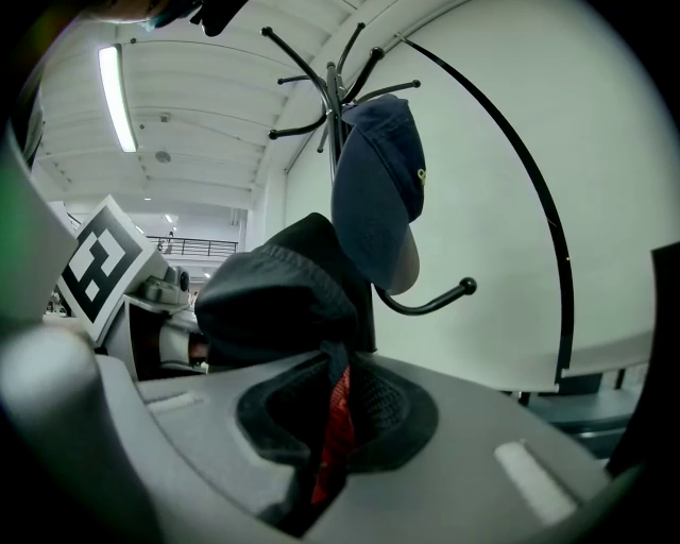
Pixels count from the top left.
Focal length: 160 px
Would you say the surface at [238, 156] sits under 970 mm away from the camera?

nope

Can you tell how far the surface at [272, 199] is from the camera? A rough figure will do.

1608 mm

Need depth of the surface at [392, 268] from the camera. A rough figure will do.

146 mm

